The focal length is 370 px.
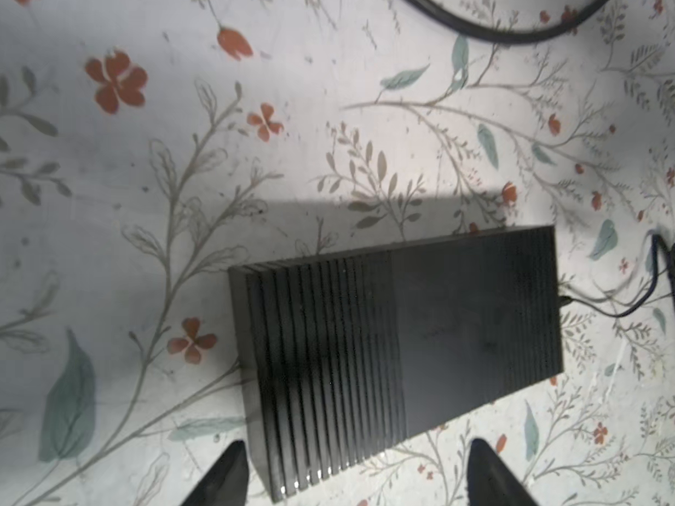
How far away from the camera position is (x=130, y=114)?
4.64 inches

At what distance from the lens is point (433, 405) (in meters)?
0.140

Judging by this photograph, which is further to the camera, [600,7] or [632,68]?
[632,68]

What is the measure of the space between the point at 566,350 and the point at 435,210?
0.123 m

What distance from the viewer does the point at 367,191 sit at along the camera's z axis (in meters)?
0.153

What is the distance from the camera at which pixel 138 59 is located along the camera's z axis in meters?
0.119

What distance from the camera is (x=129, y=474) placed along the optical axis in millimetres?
120

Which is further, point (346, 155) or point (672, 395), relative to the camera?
point (672, 395)

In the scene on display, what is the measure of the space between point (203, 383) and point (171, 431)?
0.054ft

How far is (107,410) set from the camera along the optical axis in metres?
0.117

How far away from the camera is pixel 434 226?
168 millimetres

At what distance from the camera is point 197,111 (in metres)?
0.126

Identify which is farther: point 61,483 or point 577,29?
point 577,29

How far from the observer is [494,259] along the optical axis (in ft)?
0.489

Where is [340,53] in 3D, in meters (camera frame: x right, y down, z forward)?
(0.002, -0.075, 0.148)

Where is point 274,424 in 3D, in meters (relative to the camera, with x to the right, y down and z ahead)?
(-0.019, 0.049, 0.114)

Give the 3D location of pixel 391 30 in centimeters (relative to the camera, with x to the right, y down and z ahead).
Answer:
(2.4, -9.0, 15.7)

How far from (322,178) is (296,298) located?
0.167 ft

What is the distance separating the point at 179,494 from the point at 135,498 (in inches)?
0.51

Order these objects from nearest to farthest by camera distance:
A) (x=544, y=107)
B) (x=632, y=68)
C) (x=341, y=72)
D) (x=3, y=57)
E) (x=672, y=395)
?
(x=3, y=57), (x=341, y=72), (x=544, y=107), (x=632, y=68), (x=672, y=395)

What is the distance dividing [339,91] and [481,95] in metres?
0.079

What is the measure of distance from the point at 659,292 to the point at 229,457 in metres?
0.308

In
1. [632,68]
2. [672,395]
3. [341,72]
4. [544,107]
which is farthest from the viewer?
[672,395]
